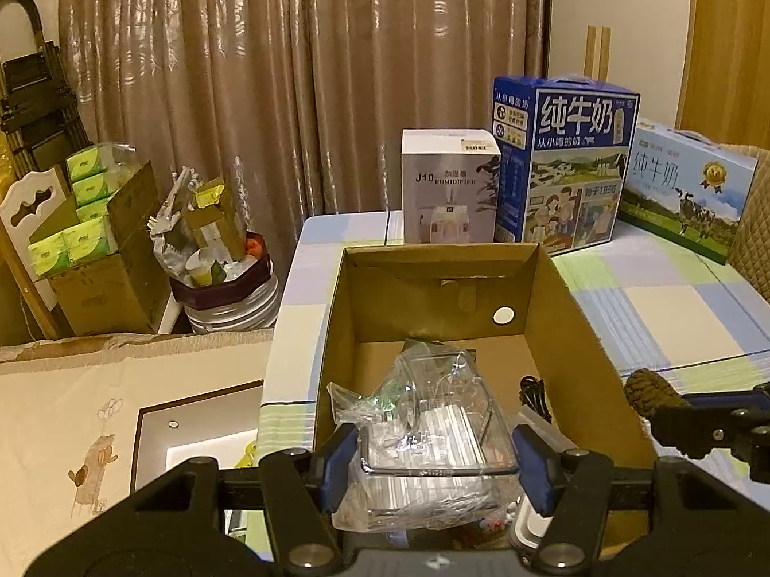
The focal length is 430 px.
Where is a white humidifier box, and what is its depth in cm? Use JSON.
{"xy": [449, 193], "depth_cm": 57.1}
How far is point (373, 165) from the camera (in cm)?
154.1
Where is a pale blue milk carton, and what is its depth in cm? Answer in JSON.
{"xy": [687, 187], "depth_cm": 66.9}
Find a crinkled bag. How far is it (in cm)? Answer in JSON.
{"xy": [432, 425], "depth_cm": 16.7}
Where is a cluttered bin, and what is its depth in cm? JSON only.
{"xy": [220, 276], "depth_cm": 102.3}
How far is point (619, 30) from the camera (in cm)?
84.2
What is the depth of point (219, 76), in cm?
119.5
